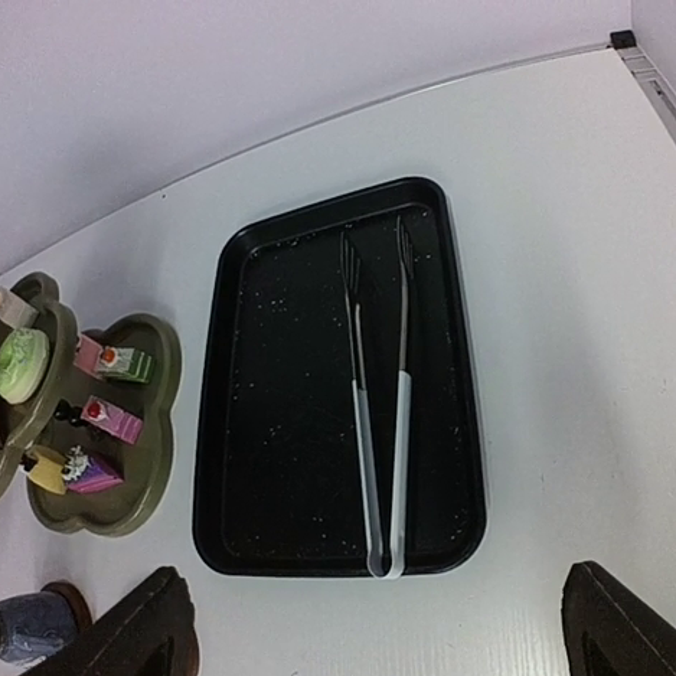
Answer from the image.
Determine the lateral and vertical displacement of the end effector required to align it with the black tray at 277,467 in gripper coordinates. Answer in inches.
It's 3.3 in to the left and 7.1 in down in the gripper's frame.
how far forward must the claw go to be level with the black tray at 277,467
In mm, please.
254 mm or so.
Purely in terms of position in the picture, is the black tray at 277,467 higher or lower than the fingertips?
The black tray at 277,467 is higher in the picture.
